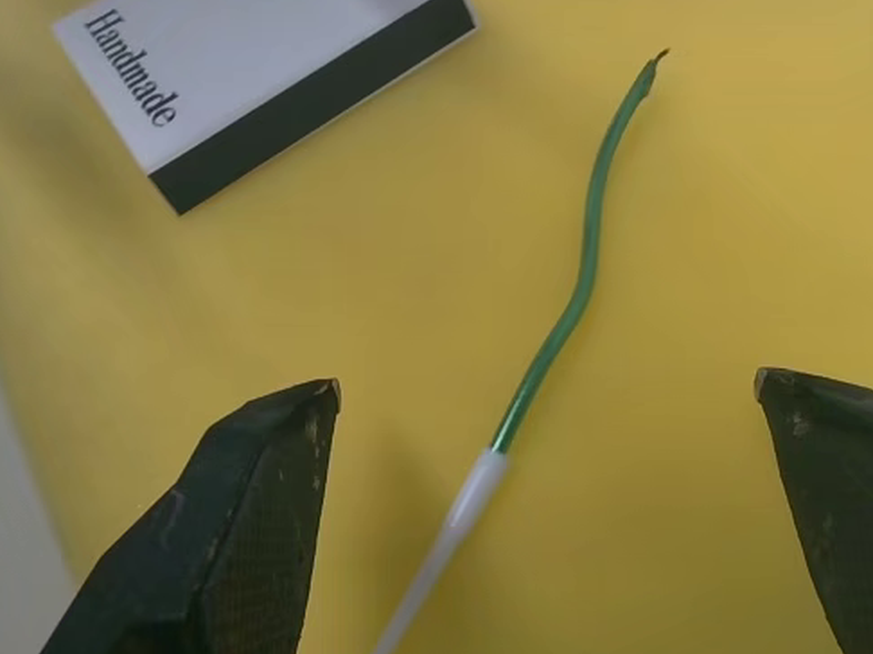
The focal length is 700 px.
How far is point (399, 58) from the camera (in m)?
0.163
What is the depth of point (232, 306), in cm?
14.2
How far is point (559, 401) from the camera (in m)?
0.120
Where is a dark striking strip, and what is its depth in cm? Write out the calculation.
Location: (426, 29)
Opposite edges: (164, 195), (465, 6)
Size in pixels = √((465 - 164)² + (195 - 6)²) = 355 px
Actual size ≈ 8.1 cm
Depth = focal length · actual size / size in pixels = 700 · 8.1 / 355 = 16.0 cm
